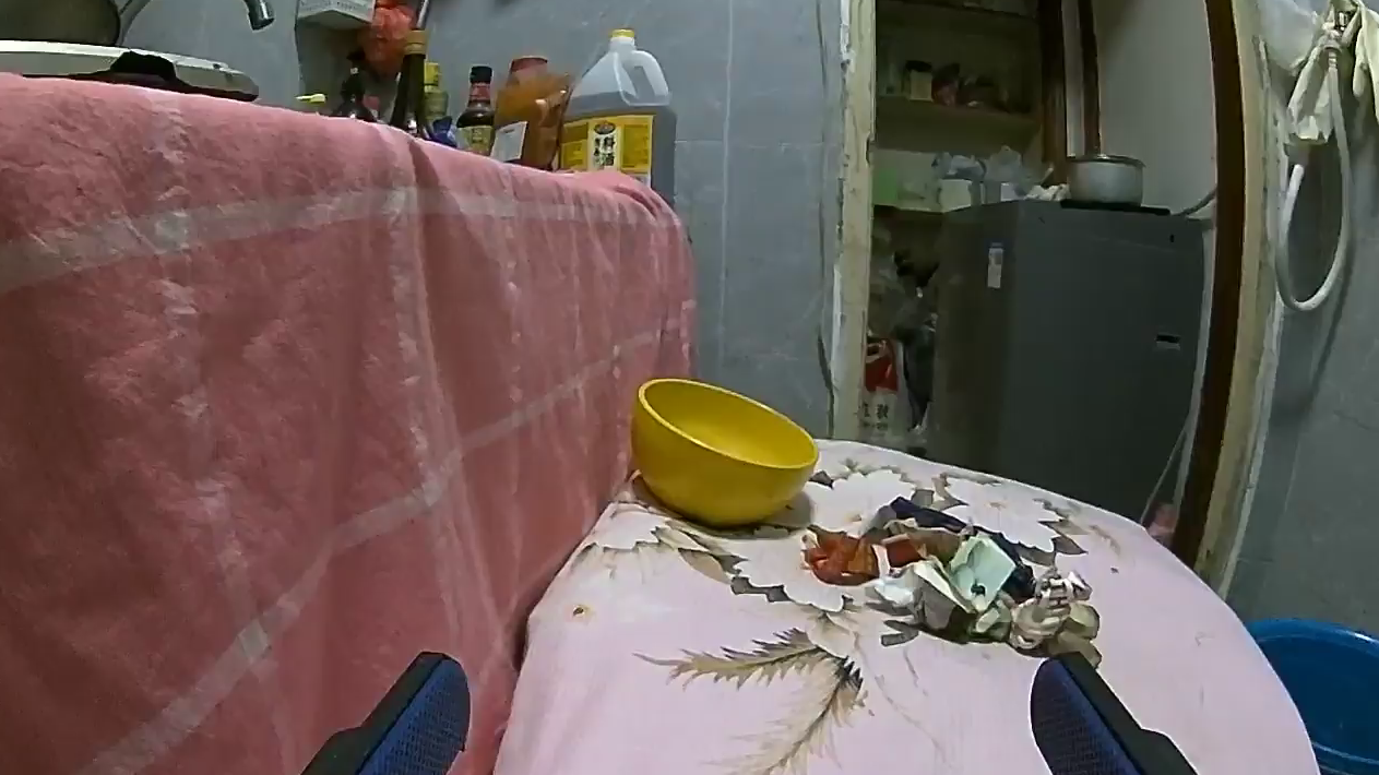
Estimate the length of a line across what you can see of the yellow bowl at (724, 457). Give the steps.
Actual span ≈ 12.3 cm
Edge pixels: (632, 423), (800, 489)
Apparent span = √((800 - 632)² + (489 - 423)²) = 180 px
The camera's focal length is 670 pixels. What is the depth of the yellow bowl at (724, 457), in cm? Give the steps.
Depth = focal length · actual span / apparent span = 670 · 12.3 / 180 = 45.8 cm
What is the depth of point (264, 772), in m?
0.140
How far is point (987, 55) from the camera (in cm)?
185.6
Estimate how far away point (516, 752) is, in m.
0.269
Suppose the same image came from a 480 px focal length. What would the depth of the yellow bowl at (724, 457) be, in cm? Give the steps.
Depth = focal length · actual span / apparent span = 480 · 12.3 / 180 = 32.8 cm
